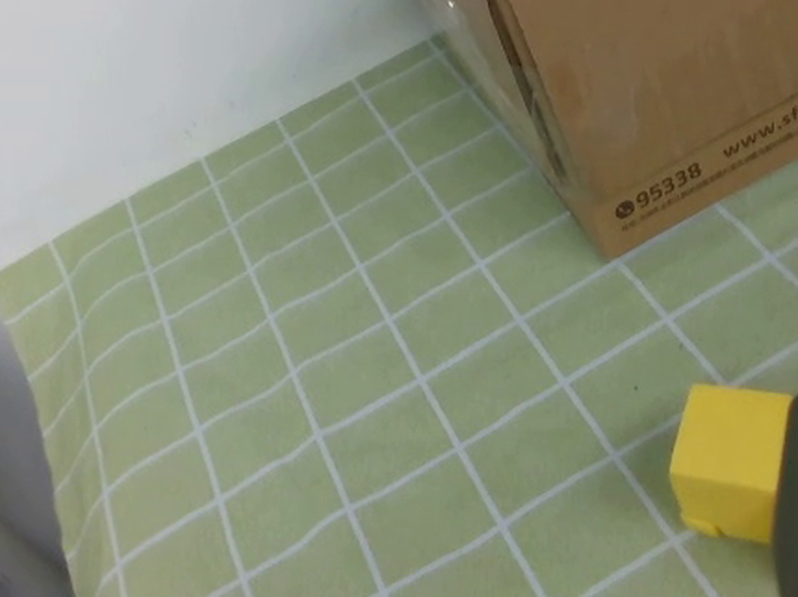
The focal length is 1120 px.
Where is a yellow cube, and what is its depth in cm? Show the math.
Position in the image: (724, 466)
Edge pixels: (715, 535), (737, 389)
Size in pixels = √((737 − 715)² + (535 − 389)²) = 148 px
Real size ≈ 5.0 cm
Depth = focal length × real size / size in pixels = 1120 × 5.0 / 148 = 37.8 cm
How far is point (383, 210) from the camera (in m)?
0.564
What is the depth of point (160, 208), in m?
0.633
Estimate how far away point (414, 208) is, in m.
0.557
